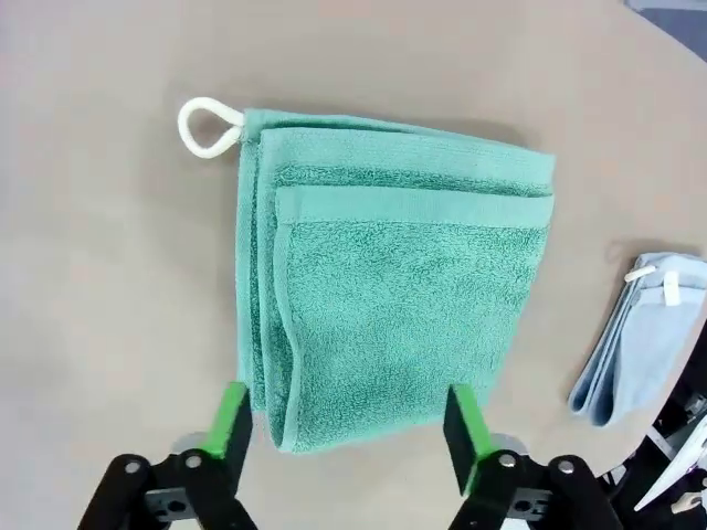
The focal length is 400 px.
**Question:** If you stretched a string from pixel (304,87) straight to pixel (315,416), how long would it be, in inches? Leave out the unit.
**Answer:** 6.8

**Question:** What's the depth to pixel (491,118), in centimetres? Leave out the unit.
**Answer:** 20.2

